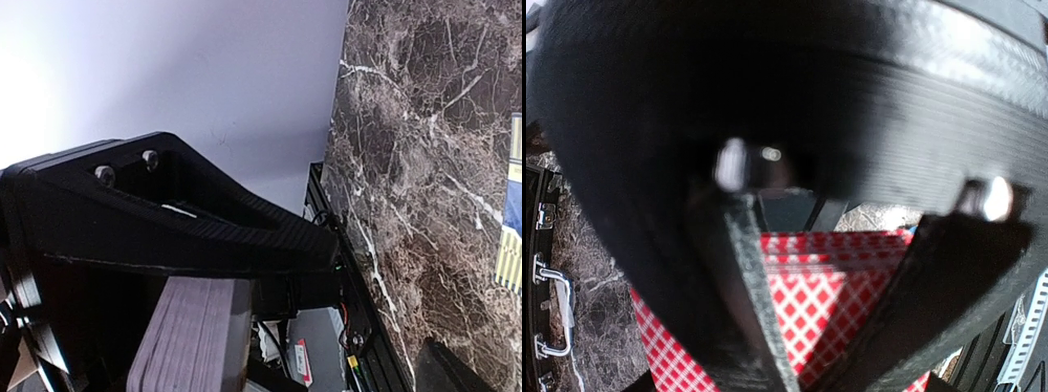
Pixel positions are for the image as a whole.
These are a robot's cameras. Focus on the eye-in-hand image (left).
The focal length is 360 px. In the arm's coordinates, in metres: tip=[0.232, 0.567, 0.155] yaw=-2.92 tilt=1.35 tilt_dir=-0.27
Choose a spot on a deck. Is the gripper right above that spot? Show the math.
Deck: pixel (188, 360)
Going straight down, the gripper lands at: (299, 364)
Offset right in the image ≈ 0.035 m, ignoring height (the point only appears left of the landing spot because of the viewpoint)
Offset up in the image ≈ 0.021 m
Image right, in the arm's axes = (cos(yaw), sin(yaw)) = (cos(-2.92), sin(-2.92)) = (-0.976, -0.220)
Image up, in the arm's axes = (-sin(yaw), cos(yaw)) = (0.220, -0.976)
Move = offset right × image right + offset up × image up = 0.035 × (-0.976, -0.220) + 0.021 × (0.220, -0.976) = (-0.030, -0.028) m
Target = tip + move = (0.232, 0.567) + (-0.030, -0.028) = (0.202, 0.539) m
Distance to move = √((-0.030)² + (-0.028)²) = 0.041 m
Lined up (within 0.02 m)? 0.041 ≥ 0.02, so no
